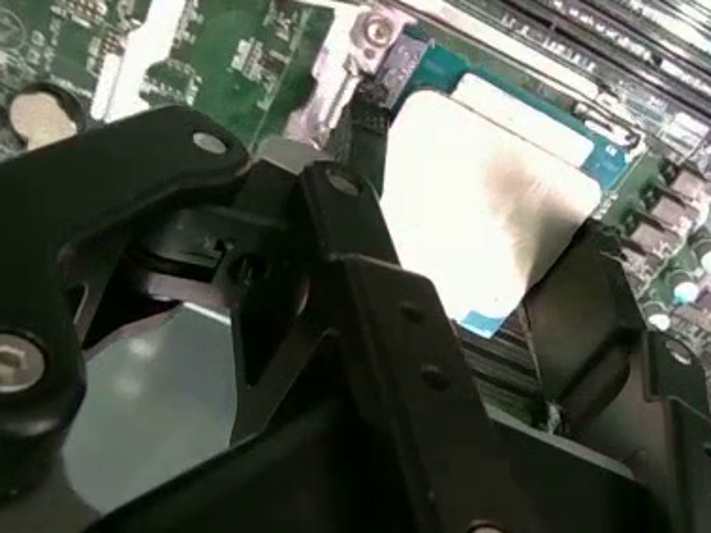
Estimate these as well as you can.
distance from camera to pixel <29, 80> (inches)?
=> Close to 9.2 in.
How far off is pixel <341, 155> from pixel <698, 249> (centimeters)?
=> They're about 15.5 cm apart.
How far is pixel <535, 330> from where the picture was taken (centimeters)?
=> Somewhere near 14.9 cm.
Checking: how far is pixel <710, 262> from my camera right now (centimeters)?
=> 23.1 cm, roughly.
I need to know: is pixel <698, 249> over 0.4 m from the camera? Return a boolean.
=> False
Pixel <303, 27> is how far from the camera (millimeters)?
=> Roughly 213 mm.
